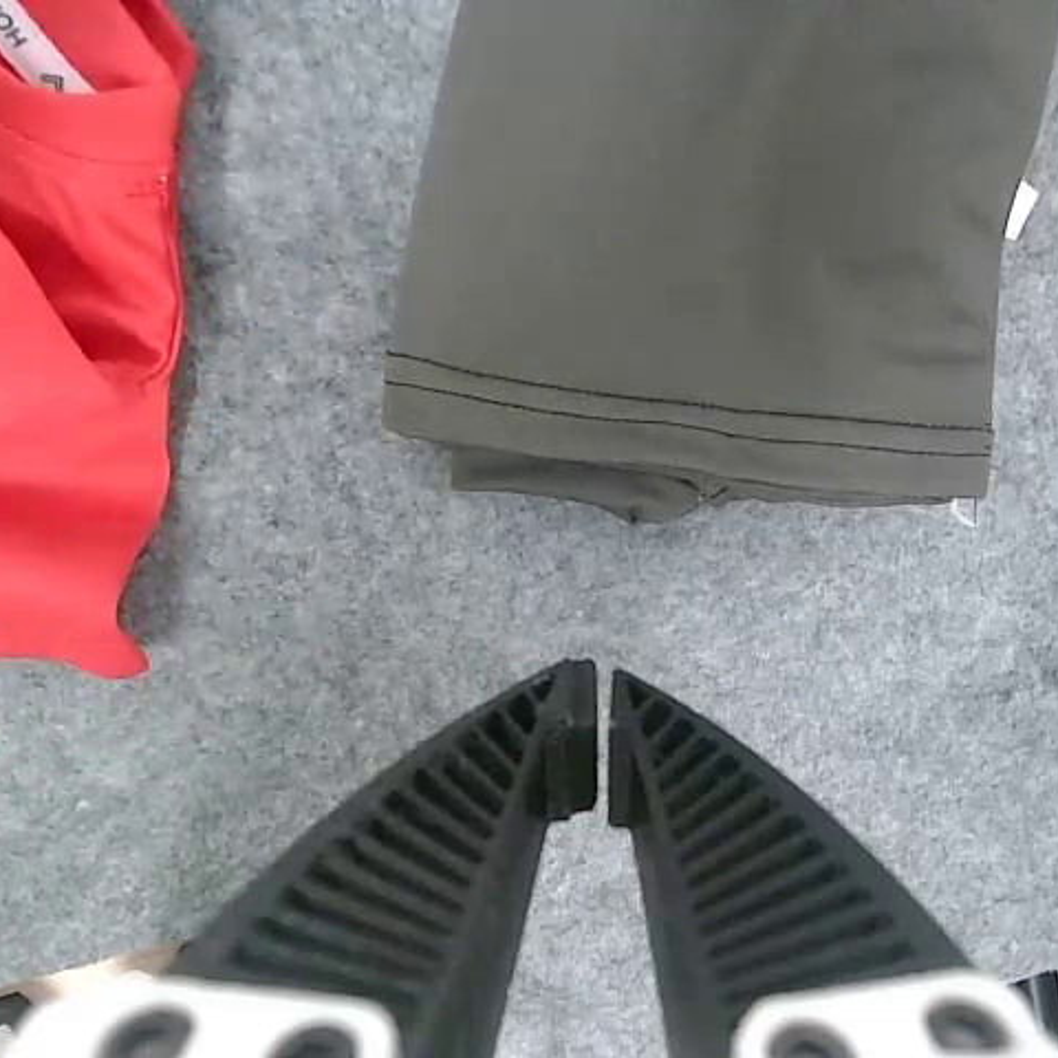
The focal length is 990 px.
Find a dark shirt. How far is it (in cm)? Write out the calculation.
Location: (710, 243)
Opposite edges: (406, 261), (999, 261)
Size in the image = 999 - 406 = 593 px
Physical size ~ 14.8 cm
Distance = focal length * physical size / size in the image = 990 * 14.8 / 593 = 24.7 cm
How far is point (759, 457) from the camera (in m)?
0.254
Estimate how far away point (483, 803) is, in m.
0.109
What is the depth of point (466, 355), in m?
0.241
